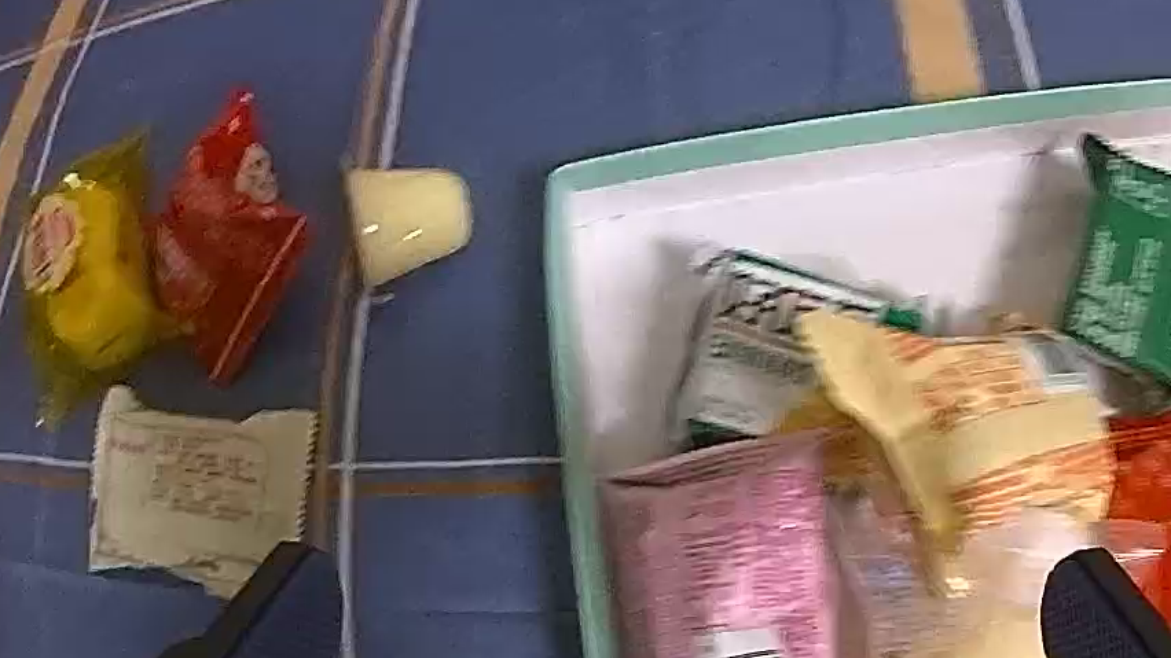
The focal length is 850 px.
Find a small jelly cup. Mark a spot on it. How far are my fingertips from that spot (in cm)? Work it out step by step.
Where the fingertips would meet: pixel (690, 533), depth ≈ 12.9 cm
Small jelly cup: pixel (410, 221), depth ≈ 25.2 cm
Forward = object depth - fingertip depth = 25.2 - 12.9 = 12.3 cm
Right of the fingertips ≈ -8.6 cm
Down from the fingertips ≈ -6.1 cm
Straight-line distance = √(forward² + right² + down²) = √(12.3² + (-8.6)² + (-6.1)²) = 16.2 cm
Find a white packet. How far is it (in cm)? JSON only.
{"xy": [197, 475], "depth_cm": 23.2}
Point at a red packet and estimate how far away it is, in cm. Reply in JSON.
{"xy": [227, 242], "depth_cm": 24.0}
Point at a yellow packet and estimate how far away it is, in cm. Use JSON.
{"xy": [87, 279], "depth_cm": 23.9}
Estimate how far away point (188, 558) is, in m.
0.222
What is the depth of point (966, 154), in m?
0.266
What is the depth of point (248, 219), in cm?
24.0
